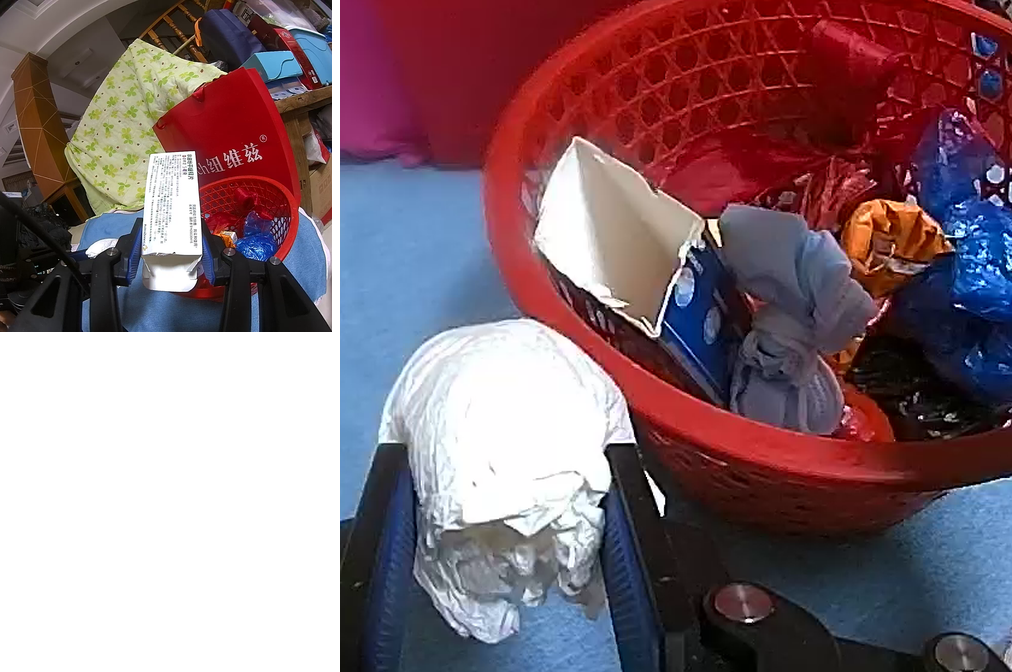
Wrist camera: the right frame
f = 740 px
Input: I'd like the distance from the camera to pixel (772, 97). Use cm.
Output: Depth: 33.7 cm.
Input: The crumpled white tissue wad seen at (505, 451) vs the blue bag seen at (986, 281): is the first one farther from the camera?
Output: nope
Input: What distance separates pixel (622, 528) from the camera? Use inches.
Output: It's roughly 3.9 in from the lens.
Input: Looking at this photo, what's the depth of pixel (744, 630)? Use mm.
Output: 79 mm from the camera.
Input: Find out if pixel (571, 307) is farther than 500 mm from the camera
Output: nope
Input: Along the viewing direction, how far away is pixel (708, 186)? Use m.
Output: Depth: 0.331 m.
